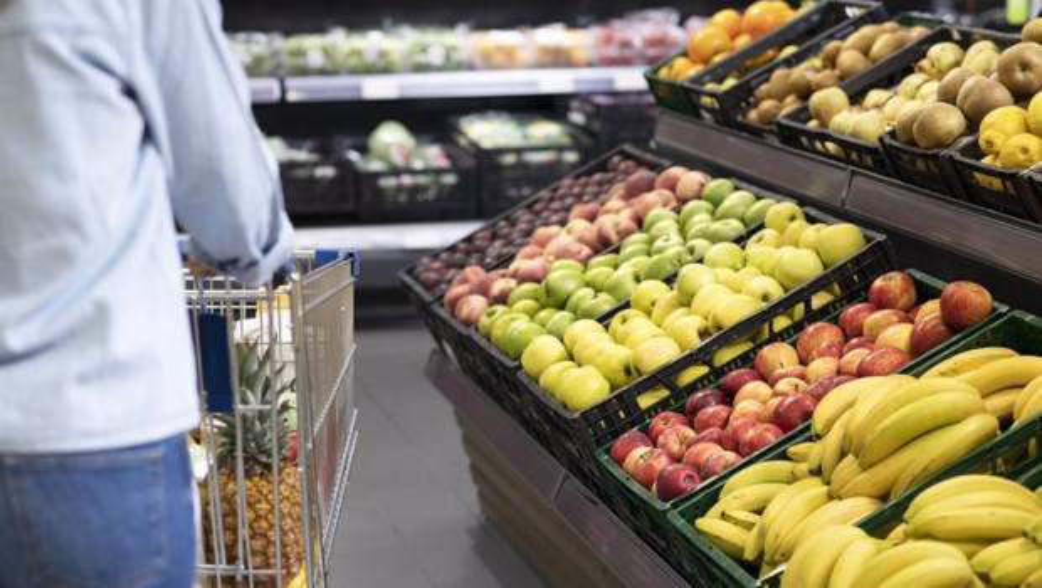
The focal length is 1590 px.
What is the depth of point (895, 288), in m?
3.371
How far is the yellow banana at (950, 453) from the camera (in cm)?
258.4
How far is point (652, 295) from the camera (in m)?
3.934
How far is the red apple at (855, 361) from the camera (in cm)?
318.8
